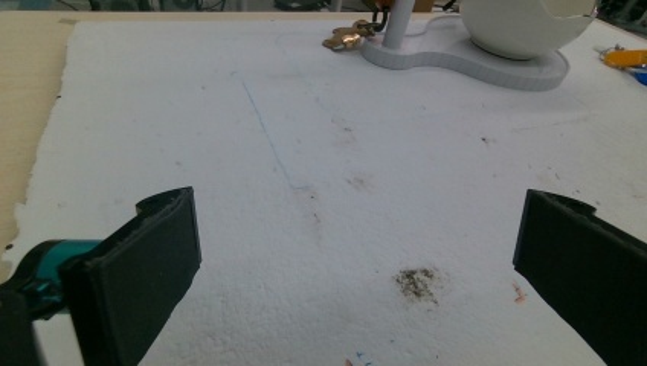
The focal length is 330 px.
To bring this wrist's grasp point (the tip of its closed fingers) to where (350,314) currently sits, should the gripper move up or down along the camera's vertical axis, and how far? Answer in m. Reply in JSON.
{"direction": "down", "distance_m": 0.055}

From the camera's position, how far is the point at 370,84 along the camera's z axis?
1.011 ft

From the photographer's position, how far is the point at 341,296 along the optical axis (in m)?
0.161

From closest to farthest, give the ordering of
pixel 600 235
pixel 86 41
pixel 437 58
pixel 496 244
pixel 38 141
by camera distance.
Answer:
1. pixel 600 235
2. pixel 496 244
3. pixel 38 141
4. pixel 86 41
5. pixel 437 58

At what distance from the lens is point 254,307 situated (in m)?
0.151

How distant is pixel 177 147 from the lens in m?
0.216

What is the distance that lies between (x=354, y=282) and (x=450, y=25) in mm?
388

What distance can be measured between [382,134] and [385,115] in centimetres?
2.9

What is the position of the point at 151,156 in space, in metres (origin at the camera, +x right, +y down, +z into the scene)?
(-0.108, -0.017, 0.208)

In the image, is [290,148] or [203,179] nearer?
[203,179]

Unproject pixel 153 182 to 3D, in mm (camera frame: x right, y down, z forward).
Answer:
(-100, 0, 193)

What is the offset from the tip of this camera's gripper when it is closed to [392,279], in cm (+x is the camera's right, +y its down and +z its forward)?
(2.6, 4.3, 5.8)

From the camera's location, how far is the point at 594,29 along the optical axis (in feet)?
1.810

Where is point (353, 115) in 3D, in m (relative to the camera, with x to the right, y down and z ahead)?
(0.024, -0.055, 0.270)

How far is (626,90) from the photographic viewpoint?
0.389 m

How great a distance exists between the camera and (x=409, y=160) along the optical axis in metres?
0.240

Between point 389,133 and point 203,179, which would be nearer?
point 203,179

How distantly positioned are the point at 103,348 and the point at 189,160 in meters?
0.166

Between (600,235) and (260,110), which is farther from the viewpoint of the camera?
(260,110)

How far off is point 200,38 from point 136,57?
2.59 inches

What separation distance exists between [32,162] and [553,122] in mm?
416

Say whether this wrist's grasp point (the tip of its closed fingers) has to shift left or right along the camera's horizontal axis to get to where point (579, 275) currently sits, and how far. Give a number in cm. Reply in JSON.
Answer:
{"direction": "right", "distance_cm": 4.6}

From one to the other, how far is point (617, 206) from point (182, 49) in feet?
1.234

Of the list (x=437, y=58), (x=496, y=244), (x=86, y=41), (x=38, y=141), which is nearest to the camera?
(x=496, y=244)

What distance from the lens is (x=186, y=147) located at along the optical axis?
0.217 m

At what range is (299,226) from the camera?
0.186m

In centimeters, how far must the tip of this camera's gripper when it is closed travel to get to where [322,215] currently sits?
8.1
